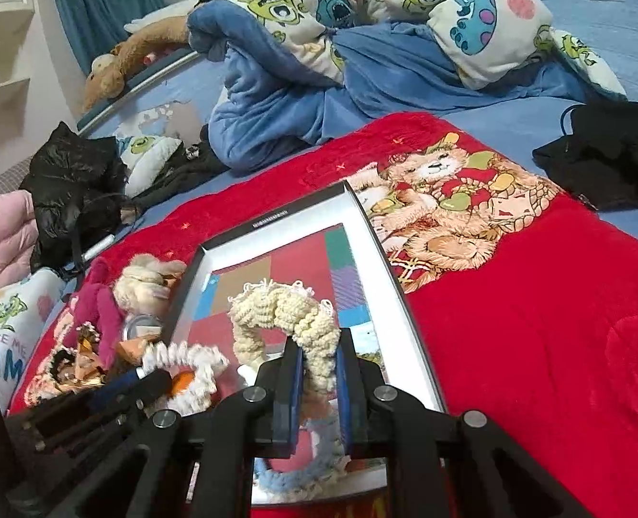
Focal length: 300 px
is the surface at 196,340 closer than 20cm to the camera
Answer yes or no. no
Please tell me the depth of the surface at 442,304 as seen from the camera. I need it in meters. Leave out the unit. 0.201
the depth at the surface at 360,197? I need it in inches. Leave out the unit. 15.0
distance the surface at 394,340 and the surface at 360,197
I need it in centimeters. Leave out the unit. 23.6
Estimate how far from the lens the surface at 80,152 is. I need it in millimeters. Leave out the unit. 874
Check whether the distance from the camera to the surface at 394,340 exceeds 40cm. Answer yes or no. no
